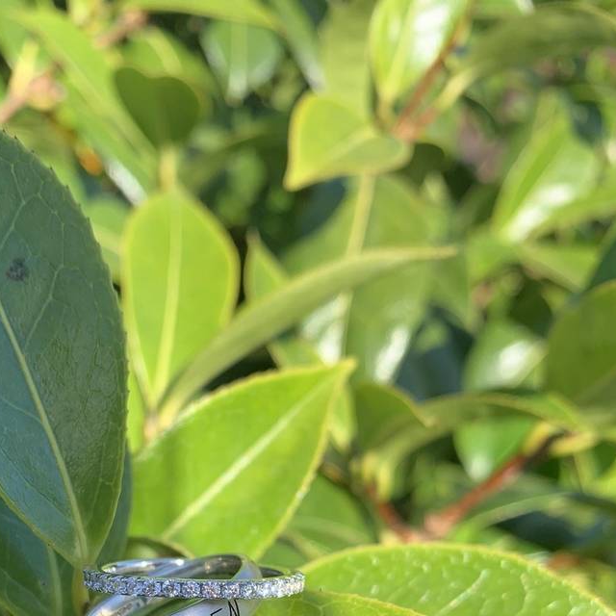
Input: Is the eternity ring seen at 193,584 further back in the scene than the surface at 182,293? True or false?
Output: False.
Input: Which sits further from the lens, the sunlit leaf seen at 174,286 or the green leaf seen at 3,307?
Output: Farther: the sunlit leaf
Input: how far away is the surface at 521,46 from the camera in this shot
(in m) Roughly is fine.
Output: Approximately 0.22 m.
